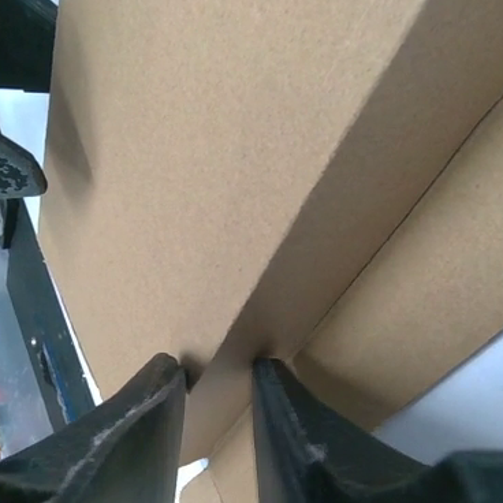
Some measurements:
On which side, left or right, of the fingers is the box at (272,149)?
right
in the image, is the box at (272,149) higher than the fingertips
yes
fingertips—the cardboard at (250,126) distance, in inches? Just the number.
2.7
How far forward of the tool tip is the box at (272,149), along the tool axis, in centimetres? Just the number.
0.5
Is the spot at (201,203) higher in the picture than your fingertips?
yes
